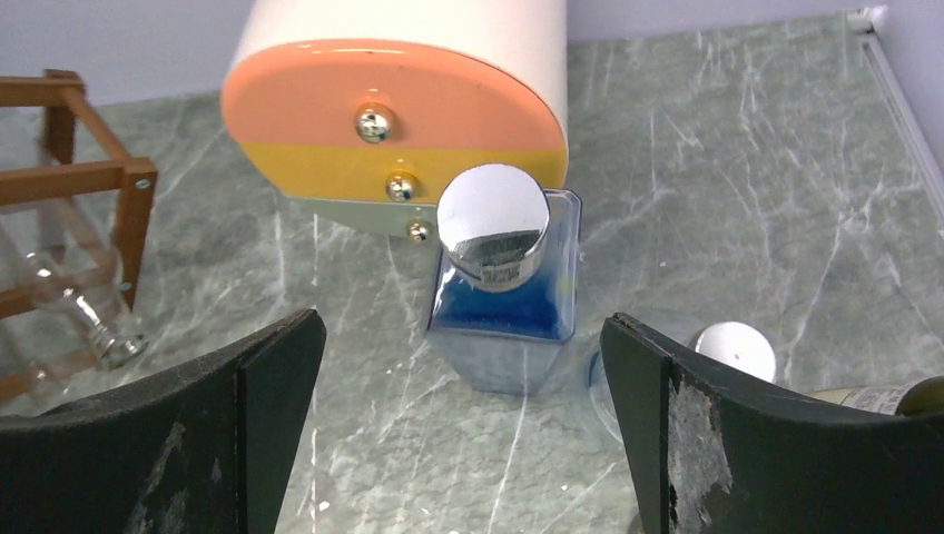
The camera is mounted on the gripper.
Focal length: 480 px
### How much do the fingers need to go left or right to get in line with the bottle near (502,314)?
Right 1.3 centimeters

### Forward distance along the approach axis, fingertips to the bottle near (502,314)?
Roughly 1.5 centimeters

